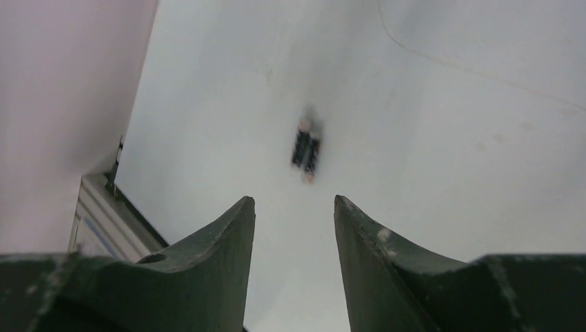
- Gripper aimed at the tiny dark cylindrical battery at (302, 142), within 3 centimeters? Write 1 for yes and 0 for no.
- 0
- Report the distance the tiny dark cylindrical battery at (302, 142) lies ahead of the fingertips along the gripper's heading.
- 9.0 centimeters
